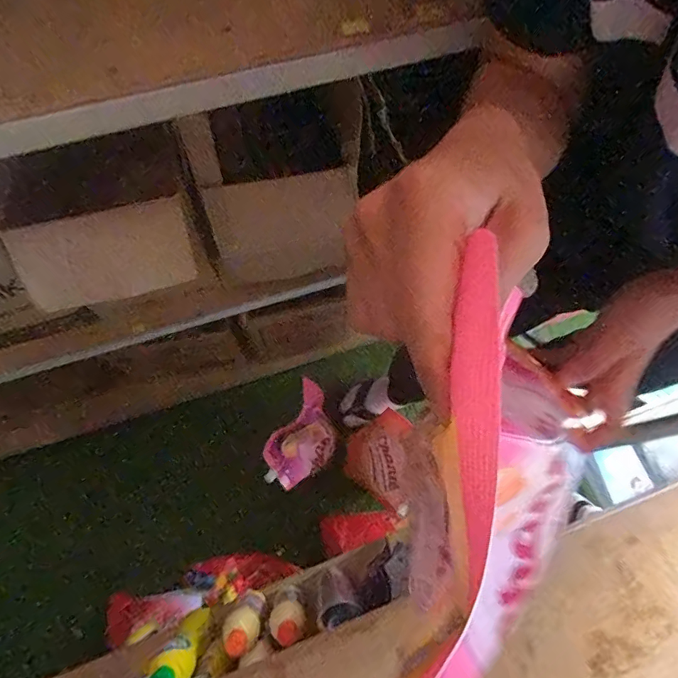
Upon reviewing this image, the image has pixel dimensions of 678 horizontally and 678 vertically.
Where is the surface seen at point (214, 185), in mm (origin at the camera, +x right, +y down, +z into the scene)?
(-146, -180, 544)

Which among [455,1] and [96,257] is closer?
[455,1]

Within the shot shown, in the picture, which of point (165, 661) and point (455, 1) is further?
point (165, 661)

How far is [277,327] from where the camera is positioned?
1024 millimetres

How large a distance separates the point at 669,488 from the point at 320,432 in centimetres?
66.4

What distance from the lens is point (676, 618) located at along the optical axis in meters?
0.414

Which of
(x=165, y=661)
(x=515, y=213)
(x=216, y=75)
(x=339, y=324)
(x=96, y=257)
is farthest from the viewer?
(x=339, y=324)

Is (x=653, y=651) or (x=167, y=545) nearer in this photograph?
(x=653, y=651)

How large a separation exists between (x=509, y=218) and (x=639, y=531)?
41.1 cm

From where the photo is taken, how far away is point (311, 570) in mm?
854

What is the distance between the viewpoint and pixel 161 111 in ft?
1.248

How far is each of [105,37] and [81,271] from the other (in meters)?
0.246

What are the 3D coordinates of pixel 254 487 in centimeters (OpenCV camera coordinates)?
(-22.2, 39.0, 122.2)

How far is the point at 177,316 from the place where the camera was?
2.437ft

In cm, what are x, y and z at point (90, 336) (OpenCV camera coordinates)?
(-39.3, -0.3, 73.5)

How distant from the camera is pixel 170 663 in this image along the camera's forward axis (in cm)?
64.5

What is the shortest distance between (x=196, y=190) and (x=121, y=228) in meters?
0.093

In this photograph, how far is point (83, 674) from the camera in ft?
2.612

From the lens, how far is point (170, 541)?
3.723 feet

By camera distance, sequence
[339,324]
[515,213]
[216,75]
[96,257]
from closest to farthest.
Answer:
1. [515,213]
2. [216,75]
3. [96,257]
4. [339,324]

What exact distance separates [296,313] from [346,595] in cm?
54.1

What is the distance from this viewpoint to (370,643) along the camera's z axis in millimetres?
412

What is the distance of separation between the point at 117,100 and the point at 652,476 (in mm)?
908
